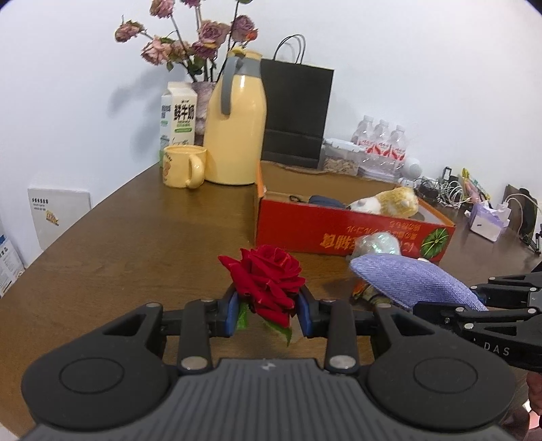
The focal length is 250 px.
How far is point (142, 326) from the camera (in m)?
0.075
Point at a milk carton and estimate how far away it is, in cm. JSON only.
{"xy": [178, 121], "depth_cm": 55.8}
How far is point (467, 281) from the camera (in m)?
0.320
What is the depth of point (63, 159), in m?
0.730
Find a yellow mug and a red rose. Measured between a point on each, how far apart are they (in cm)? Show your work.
Yellow mug: pixel (183, 163), depth ≈ 47.7 cm
Red rose: pixel (266, 277), depth ≈ 13.2 cm
Difference in the image plane ≈ 23.1 cm
Depth difference = 47.7 - 13.2 = 34.5 cm
Total distance = √(difference in the image plane² + depth difference²) = √(23.1² + 34.5²) = 41.5 cm
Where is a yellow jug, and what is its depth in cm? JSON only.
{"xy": [237, 104], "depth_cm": 48.3}
